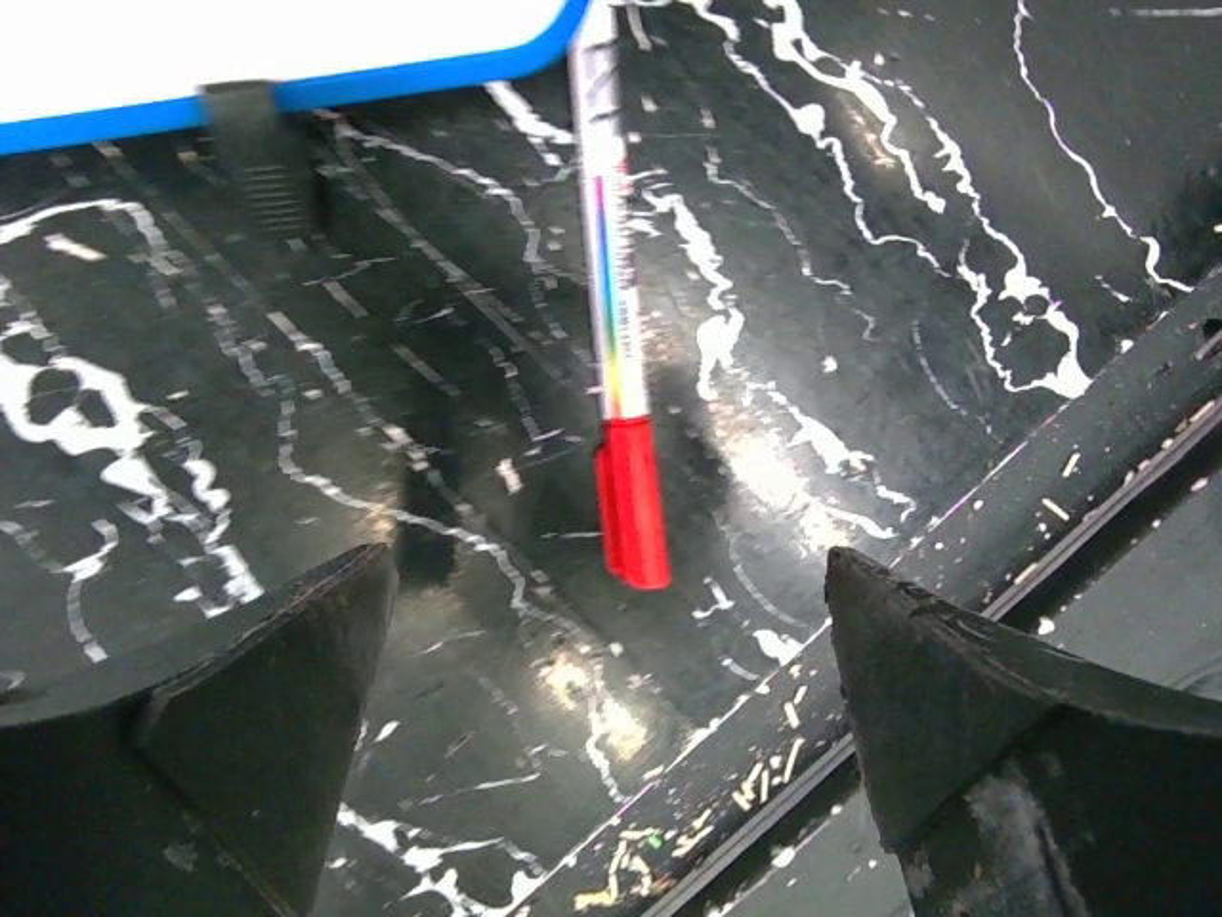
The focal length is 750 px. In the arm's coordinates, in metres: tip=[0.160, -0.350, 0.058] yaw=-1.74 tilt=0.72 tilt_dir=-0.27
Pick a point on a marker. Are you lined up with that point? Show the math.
Marker: at (625, 459)
Going straight down, the gripper lands at: (589, 514)
Error right in the picture ≈ 0.008 m
Error up in the picture ≈ 0.016 m
Picture right, in the arm's axes = (cos(yaw), sin(yaw)) = (cos(-1.74), sin(-1.74)) = (-0.168, -0.986)
Picture up, in the arm's axes = (-sin(yaw), cos(yaw)) = (0.986, -0.168)
Move = error right × picture right + error up × picture up = 0.008 × (-0.168, -0.986) + 0.016 × (0.986, -0.168) = (0.014, -0.011) m
Target = tip + move = (0.160, -0.350) + (0.014, -0.011) = (0.174, -0.361) m
Distance to move = √(0.014² + (-0.011)²) = 0.018 m
Lined up (within 0.02 m)? 0.018 < 0.02, so yes
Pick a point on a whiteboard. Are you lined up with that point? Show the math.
Whiteboard: at (117, 67)
Going straight down, the gripper lands at: (589, 514)
Error right in the picture ≈ -0.092 m
Error up in the picture ≈ 0.093 m
Picture right, in the arm's axes = (cos(yaw), sin(yaw)) = (cos(-1.74), sin(-1.74)) = (-0.168, -0.986)
Picture up, in the arm's axes = (-sin(yaw), cos(yaw)) = (0.986, -0.168)
Move = error right × picture right + error up × picture up = -0.092 × (-0.168, -0.986) + 0.093 × (0.986, -0.168) = (0.107, 0.075) m
Target = tip + move = (0.160, -0.350) + (0.107, 0.075) = (0.267, -0.275) m
Distance to move = √(0.107² + 0.075²) = 0.131 m
Lined up (within 0.02 m)? 0.131 ≥ 0.02, so no
